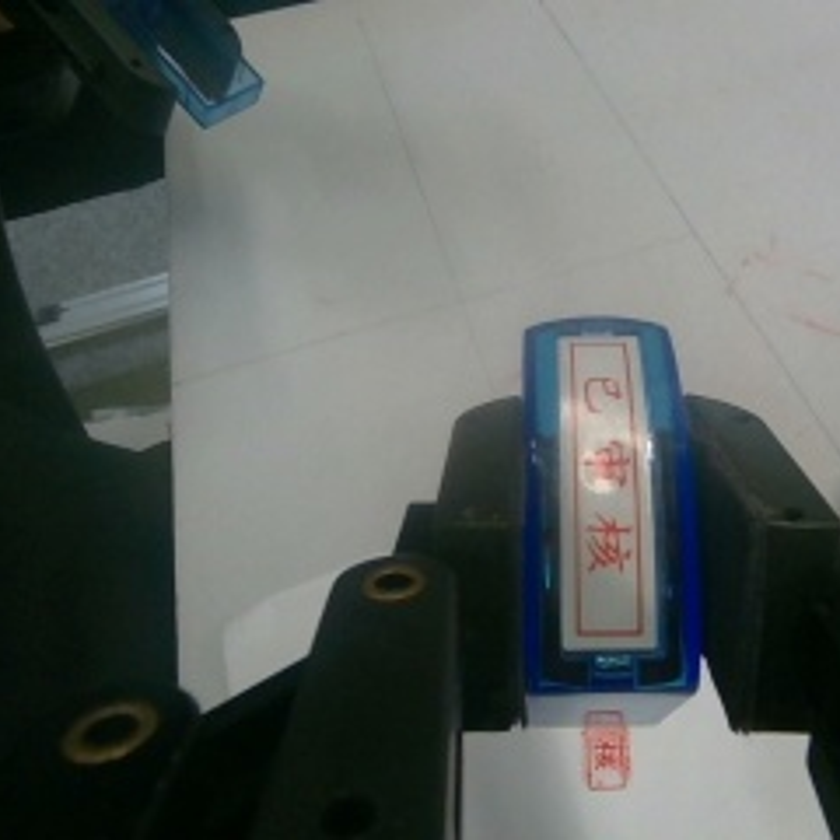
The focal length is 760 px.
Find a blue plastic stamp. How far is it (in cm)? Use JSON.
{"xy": [610, 484], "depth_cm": 8.7}
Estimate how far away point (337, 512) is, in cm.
23.3
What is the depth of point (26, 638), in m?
0.23
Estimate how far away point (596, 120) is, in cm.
33.4
